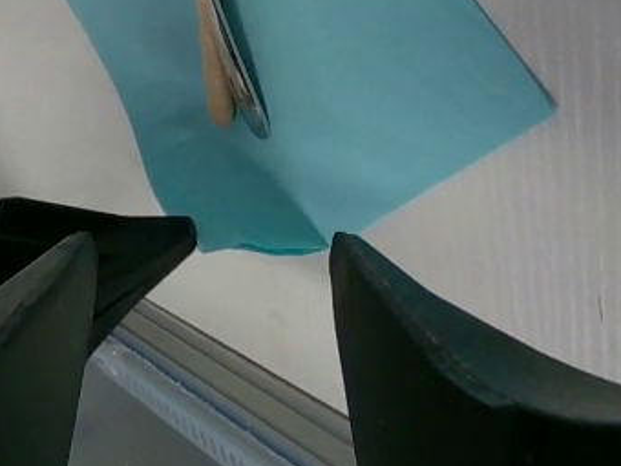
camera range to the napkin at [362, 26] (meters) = 0.243
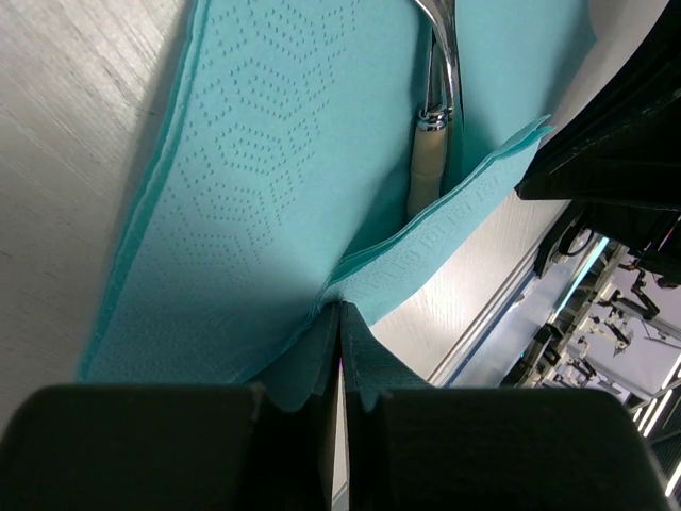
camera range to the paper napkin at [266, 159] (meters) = 0.087
